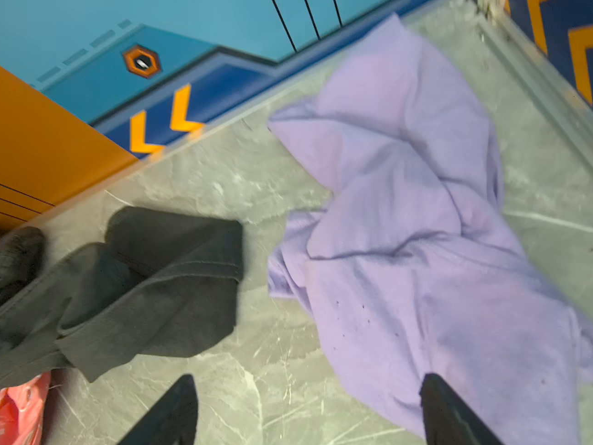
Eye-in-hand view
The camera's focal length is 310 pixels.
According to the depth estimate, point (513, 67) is 34 cm from the camera.
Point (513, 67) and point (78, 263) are 56 cm apart.
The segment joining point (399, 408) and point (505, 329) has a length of 11 cm.
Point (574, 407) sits 19 cm from the camera.
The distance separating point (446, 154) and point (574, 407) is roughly 21 cm.
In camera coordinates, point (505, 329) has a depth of 22 cm.
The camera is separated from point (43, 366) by 34 cm.
